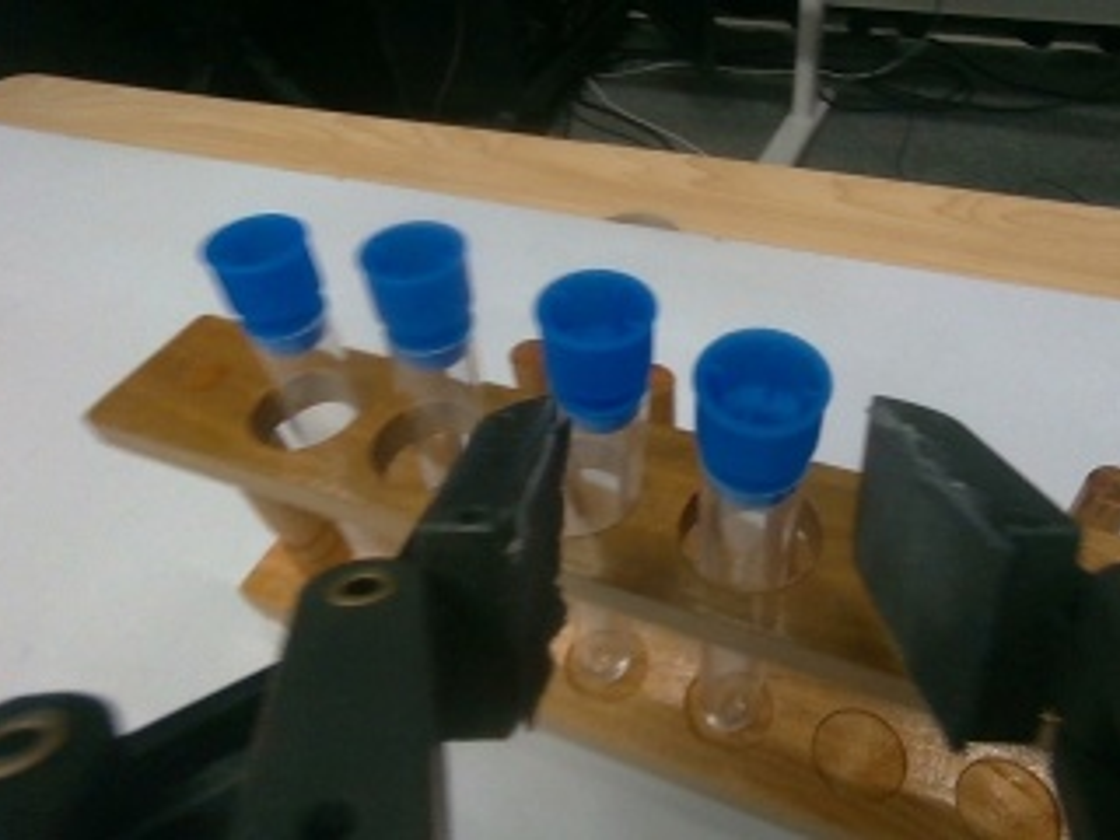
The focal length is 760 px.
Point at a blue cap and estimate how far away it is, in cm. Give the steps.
Position in the image: (596, 306)
Edge pixels: (544, 350), (652, 350)
Apparent span = 652 - 544 = 108 px
Physical span ≈ 1.4 cm
Distance from the camera = focal length * physical span / apparent span = 760 * 1.4 / 108 = 9.9 cm
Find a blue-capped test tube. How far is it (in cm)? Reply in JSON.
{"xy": [411, 253], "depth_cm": 11.6}
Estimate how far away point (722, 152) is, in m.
1.617
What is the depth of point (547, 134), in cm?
174.2
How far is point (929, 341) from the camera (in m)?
0.270
